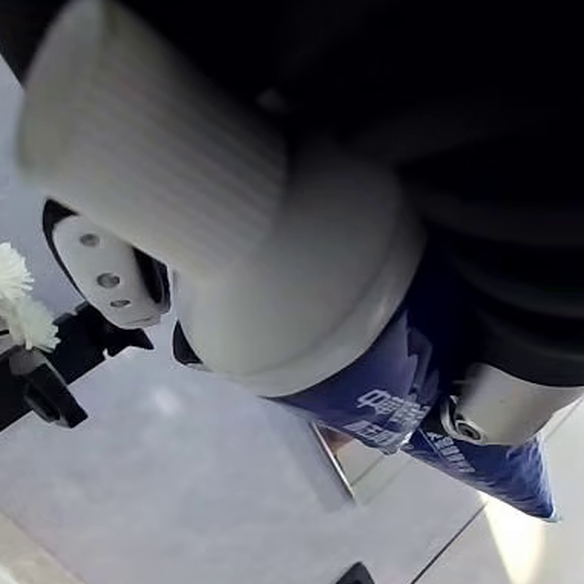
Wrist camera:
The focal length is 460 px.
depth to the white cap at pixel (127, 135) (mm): 54
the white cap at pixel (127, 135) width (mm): 23
